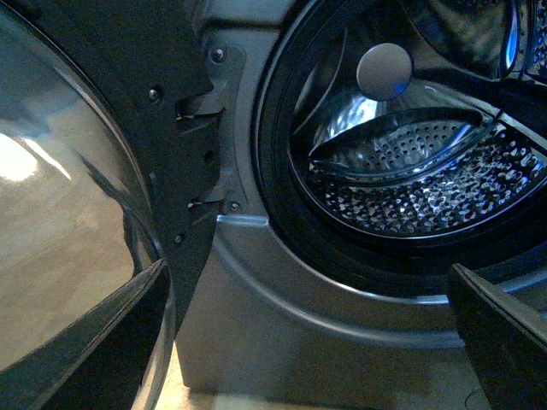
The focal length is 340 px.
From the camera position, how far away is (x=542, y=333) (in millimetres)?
69

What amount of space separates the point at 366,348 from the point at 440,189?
0.406m

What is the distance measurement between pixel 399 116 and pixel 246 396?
63.4 cm

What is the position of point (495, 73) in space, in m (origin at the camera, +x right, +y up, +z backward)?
(0.441, 0.270, -0.670)

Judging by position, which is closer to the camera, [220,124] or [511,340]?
[511,340]

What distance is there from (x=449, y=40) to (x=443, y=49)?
0.017 m

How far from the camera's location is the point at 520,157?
2.048 ft

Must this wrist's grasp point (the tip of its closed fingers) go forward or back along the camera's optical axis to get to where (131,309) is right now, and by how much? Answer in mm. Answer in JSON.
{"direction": "back", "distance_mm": 26}

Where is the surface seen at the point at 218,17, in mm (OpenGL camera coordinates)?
(-42, 149, -262)

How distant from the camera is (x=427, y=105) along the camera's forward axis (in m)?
0.724

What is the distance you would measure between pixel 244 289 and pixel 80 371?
364 mm

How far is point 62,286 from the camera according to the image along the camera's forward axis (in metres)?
0.162

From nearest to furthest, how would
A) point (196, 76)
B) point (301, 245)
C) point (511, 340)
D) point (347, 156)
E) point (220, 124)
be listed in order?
point (511, 340), point (196, 76), point (220, 124), point (301, 245), point (347, 156)

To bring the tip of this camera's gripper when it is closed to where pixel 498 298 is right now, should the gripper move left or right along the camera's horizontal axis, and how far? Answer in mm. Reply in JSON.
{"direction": "right", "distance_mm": 43}

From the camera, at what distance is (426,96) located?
2.338ft

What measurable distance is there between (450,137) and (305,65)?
598 mm

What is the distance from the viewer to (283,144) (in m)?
0.323

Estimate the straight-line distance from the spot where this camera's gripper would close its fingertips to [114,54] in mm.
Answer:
164

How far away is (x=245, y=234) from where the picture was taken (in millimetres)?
379

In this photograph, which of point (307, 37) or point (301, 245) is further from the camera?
point (301, 245)

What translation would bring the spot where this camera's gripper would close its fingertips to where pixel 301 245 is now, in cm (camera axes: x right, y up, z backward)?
(2.2, -2.2, -28.7)

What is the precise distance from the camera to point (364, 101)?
0.721 metres

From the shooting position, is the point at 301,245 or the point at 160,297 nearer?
the point at 160,297

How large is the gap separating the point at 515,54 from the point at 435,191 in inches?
11.39

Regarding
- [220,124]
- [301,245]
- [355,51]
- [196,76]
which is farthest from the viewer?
[355,51]

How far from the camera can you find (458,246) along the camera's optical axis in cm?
44.4

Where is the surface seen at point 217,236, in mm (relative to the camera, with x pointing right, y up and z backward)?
(-61, -29, -378)
